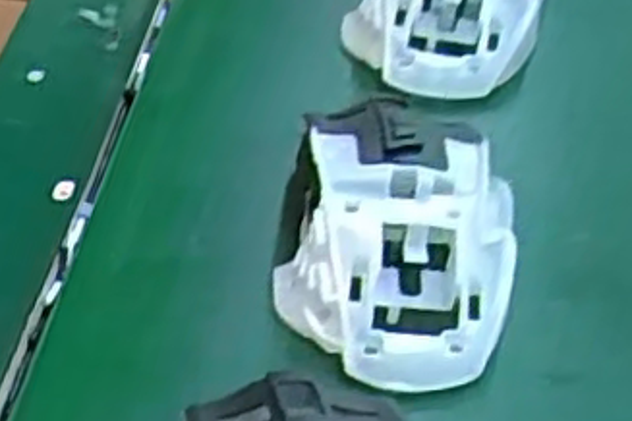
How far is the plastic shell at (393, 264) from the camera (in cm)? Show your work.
Edge pixels: (393, 98), (393, 393)
Actual size ≈ 8.5 cm
Size in the image = 393 - 98 = 295 px
Focal length ≈ 1220 px
Distance from the camera = focal length * actual size / size in the image = 1220 * 8.5 / 295 = 35.2 cm
